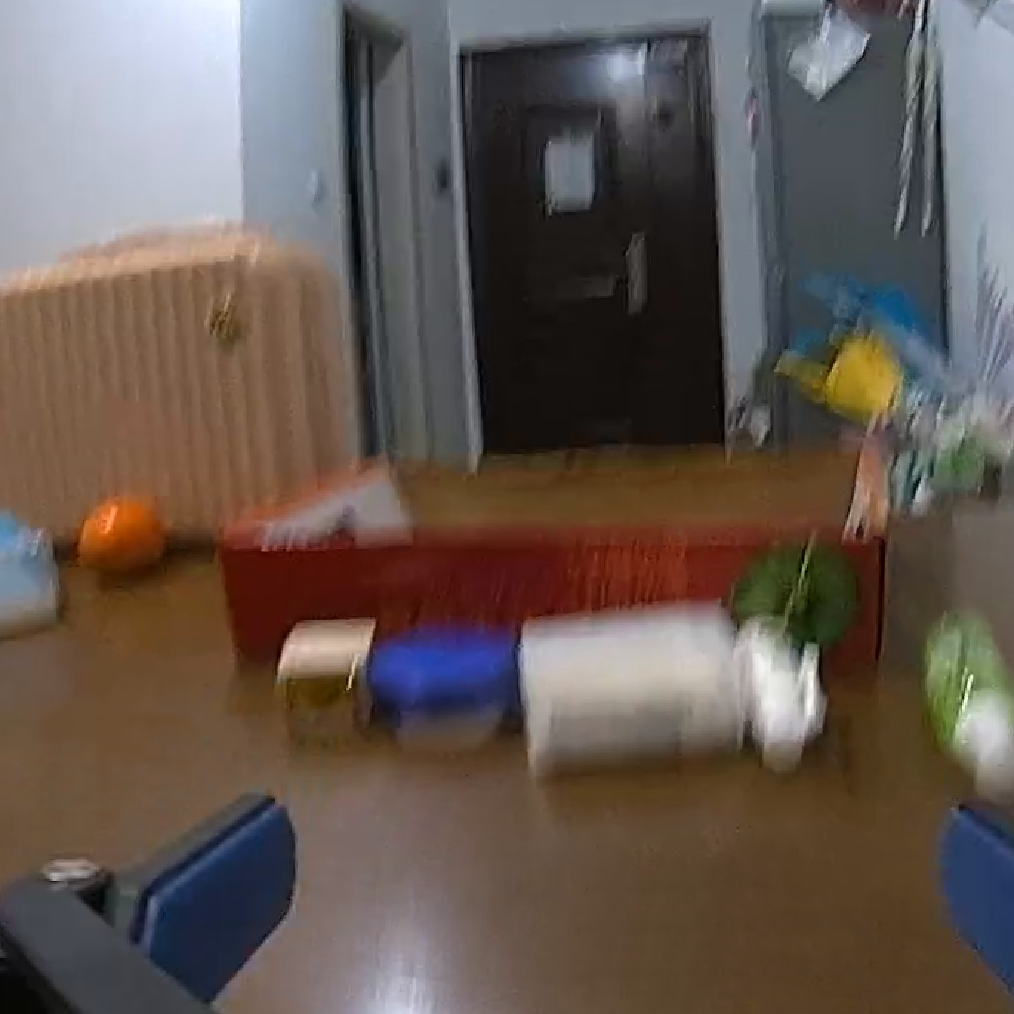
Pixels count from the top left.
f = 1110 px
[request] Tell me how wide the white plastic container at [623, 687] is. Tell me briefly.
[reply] 0.082 m, roughly.
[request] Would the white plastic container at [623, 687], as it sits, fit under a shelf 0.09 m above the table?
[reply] yep
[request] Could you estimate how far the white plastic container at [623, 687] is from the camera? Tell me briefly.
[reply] Somewhere near 0.416 m.
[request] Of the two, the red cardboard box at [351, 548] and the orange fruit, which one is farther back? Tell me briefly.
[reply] the orange fruit
